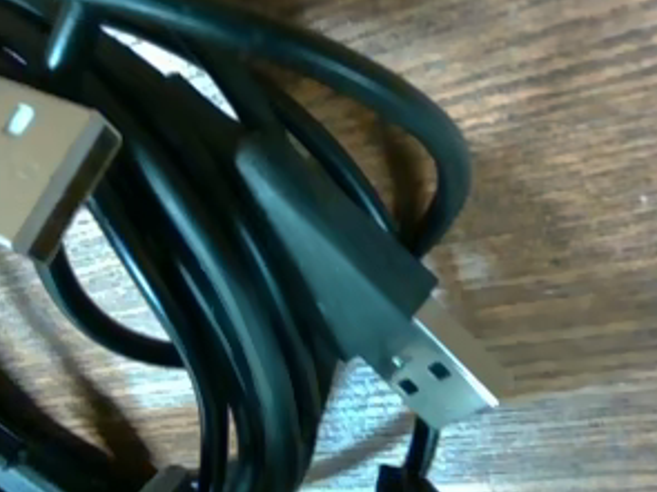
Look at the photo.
### What's the 3D distance the silver metal shell at 3,172 to the slimmer silver-tipped plug at 433,368?
That's roughly 4.8 cm.

### Estimate, in the real 3D scene, the distance from the point at 361,23 to the point at 471,194.
Just about 2.4 cm.

### Pick the farther one: the point at 350,417 or the point at 471,194.
The point at 350,417 is the more distant one.

